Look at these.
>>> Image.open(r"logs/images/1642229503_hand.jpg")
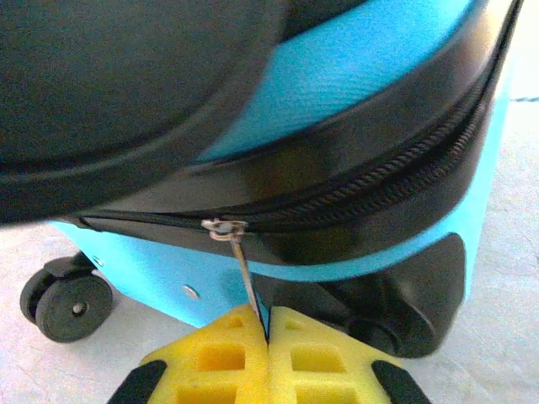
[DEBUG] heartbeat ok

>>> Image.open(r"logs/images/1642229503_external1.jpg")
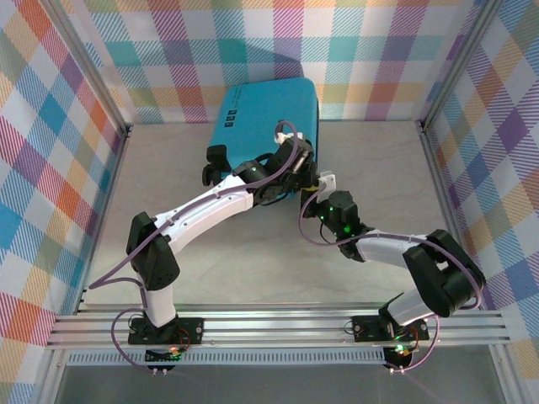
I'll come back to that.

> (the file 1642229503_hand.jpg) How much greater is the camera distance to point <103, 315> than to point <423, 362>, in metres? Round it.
0.08
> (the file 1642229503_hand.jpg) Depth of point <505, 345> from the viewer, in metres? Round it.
0.20
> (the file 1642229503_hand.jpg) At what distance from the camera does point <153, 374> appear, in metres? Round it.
0.06
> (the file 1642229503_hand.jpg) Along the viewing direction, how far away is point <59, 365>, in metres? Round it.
0.27
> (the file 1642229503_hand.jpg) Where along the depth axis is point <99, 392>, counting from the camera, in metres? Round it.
0.25
